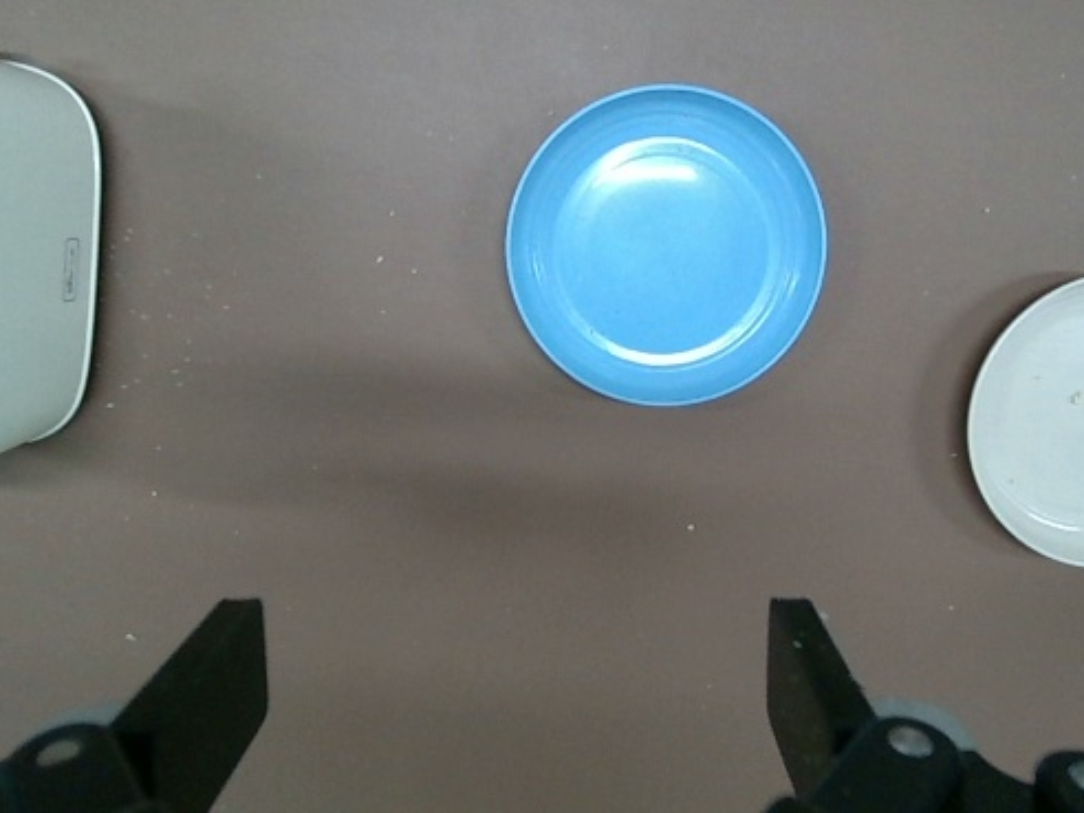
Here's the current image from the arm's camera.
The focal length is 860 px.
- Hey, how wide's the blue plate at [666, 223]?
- 198 mm
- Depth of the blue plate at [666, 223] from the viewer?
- 538 mm
